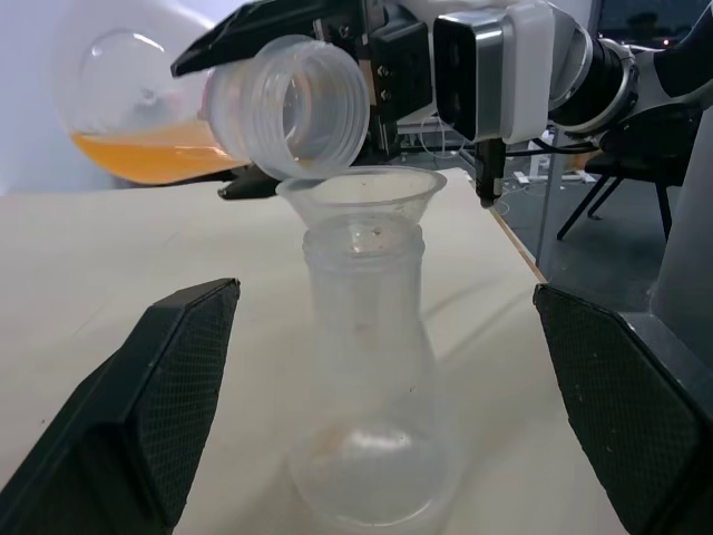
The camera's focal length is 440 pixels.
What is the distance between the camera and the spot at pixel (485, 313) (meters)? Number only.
0.342
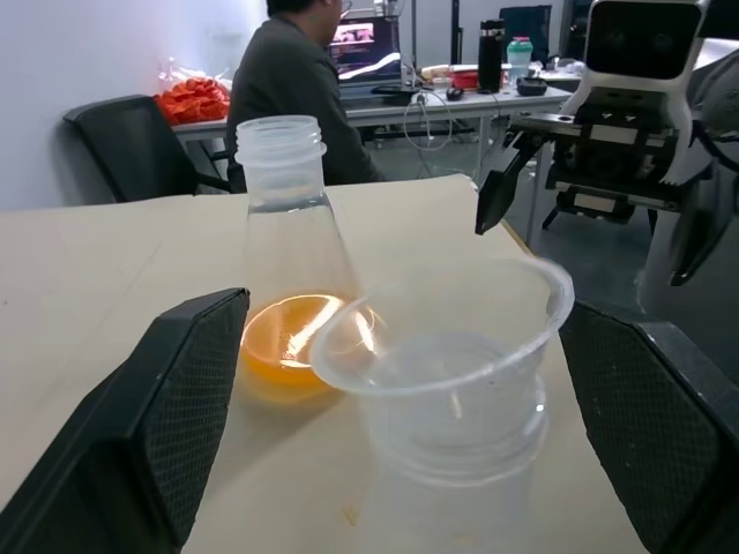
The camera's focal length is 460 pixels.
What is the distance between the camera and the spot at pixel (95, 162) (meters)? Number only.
0.897
